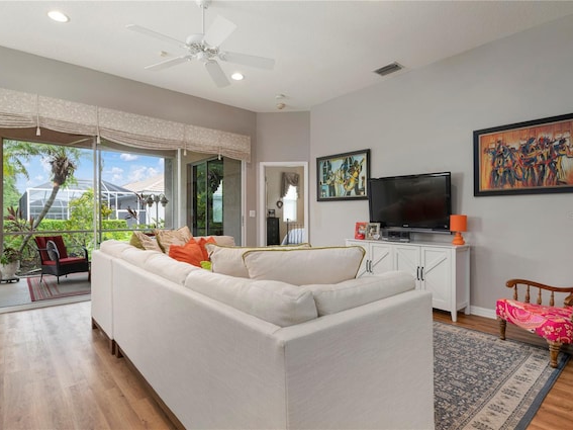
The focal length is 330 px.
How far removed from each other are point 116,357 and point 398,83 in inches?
174

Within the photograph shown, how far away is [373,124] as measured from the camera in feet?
15.4

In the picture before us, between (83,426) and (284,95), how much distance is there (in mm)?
4647

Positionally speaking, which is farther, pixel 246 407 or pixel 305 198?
pixel 305 198

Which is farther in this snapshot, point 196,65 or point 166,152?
point 166,152

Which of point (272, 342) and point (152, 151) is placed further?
point (152, 151)

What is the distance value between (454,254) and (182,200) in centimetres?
390

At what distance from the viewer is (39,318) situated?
11.2ft

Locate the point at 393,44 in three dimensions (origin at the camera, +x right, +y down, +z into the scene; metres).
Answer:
(1.16, -1.86, 3.55)

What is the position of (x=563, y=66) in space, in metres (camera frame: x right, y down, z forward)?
(2.62, -1.40, 3.11)

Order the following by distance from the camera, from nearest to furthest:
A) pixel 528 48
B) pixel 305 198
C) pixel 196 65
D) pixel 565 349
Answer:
pixel 565 349 → pixel 528 48 → pixel 196 65 → pixel 305 198

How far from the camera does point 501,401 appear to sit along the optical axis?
1.92m

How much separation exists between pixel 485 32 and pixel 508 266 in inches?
95.3

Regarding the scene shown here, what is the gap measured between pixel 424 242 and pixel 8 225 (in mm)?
5038

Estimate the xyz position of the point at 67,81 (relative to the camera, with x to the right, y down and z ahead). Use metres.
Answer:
(-2.73, -1.66, 4.00)

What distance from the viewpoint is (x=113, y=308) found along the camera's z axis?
2450 mm

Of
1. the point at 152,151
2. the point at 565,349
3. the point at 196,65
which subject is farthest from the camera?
the point at 152,151

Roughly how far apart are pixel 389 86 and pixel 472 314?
3061 mm

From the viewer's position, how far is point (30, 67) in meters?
3.78

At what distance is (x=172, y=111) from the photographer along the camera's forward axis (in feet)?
16.1

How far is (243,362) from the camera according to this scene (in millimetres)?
1098

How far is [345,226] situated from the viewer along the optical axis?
510 centimetres

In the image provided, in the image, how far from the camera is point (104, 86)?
428 cm
